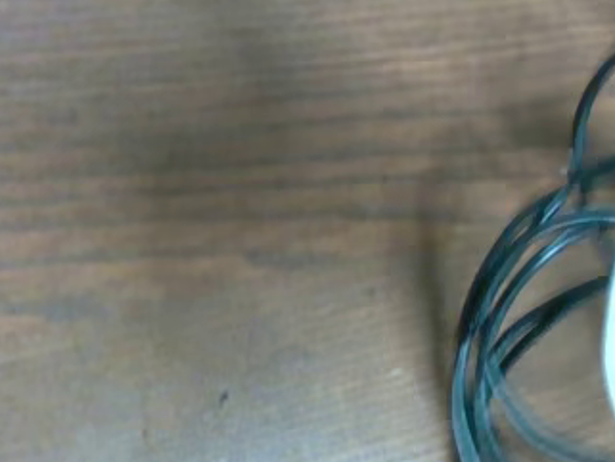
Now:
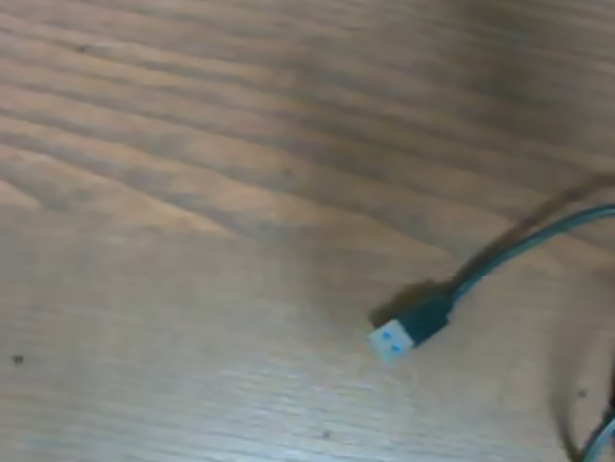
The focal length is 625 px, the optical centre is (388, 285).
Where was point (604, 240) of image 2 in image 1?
[197, 248]
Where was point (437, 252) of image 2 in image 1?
[31, 319]
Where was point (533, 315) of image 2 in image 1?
[152, 343]
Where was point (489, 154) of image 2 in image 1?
[54, 206]
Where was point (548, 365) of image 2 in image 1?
[183, 383]
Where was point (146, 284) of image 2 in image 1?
out of view
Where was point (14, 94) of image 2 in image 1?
out of view
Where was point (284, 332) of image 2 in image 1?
out of view
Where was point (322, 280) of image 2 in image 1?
out of view
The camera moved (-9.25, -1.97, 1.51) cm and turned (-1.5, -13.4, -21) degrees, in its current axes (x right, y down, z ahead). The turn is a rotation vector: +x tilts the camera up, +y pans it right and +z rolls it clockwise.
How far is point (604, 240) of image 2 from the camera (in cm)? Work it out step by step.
Match in image 1: (197, 248)
Lens distortion: small
With the camera's turn undone = (197, 248) rotated by (1.5, 13.4, 21) degrees = (373, 196)
Disparity in x = 373 − 604 = -231 px
Pixels from centre = 373 − 388 = -15 px
Depth = (focal length × move right − pixels from centre × move ahead) ÷ disparity = (625 × (-9.25) − (-15) × 1.51) ÷ (-231) = (-5781.25 − (-22.65)) ÷ (-231) = -5758.6 ÷ (-231) = 24.9 cm
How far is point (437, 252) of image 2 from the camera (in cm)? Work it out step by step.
Match in image 1: (31, 319)
Lens distortion: small
With the camera's turn undone = (31, 319) rotated by (1.5, 13.4, 21) degrees = (215, 207)
Disparity in x = 215 − 437 = -222 px
Pixels from centre = 215 − 388 = -173 px
Depth = (focal length × move right − pixels from centre × move ahead) ÷ disparity = (625 × (-9.25) − (-173) × 1.51) ÷ (-222) = (-5781.25 − (-261.23)) ÷ (-222) = -5520.02 ÷ (-222) = 24.9 cm
